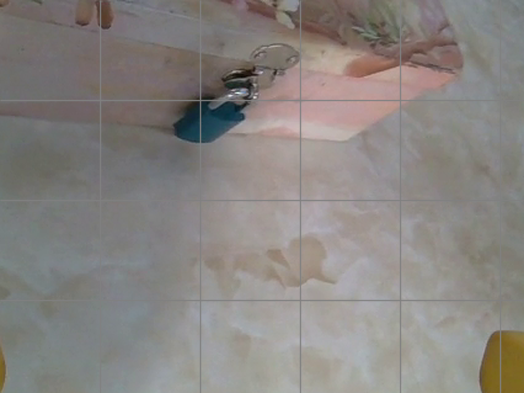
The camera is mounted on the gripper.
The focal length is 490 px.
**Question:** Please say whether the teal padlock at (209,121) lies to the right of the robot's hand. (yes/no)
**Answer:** No.

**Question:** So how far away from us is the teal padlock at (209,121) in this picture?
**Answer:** 219 millimeters.

